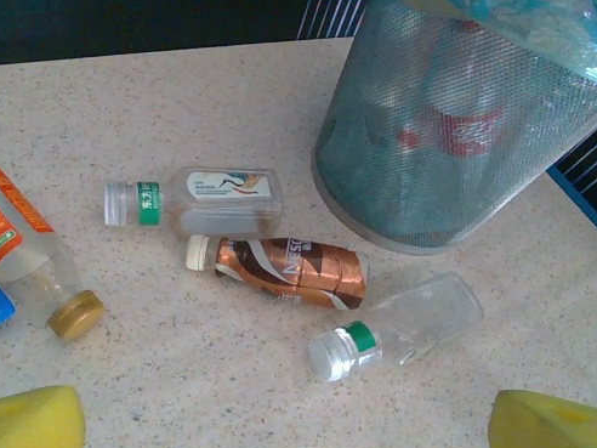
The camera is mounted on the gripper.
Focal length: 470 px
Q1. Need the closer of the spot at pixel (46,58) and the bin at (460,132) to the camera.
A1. the bin at (460,132)

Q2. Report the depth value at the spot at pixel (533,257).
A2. approx. 595mm

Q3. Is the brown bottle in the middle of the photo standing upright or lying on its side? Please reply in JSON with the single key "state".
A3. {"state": "lying on its side"}

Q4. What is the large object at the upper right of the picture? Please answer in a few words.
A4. A mesh waste bin with a plastic liner

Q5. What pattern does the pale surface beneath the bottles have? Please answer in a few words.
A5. Fine speckles

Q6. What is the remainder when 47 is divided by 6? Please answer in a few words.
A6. The remainder is 5

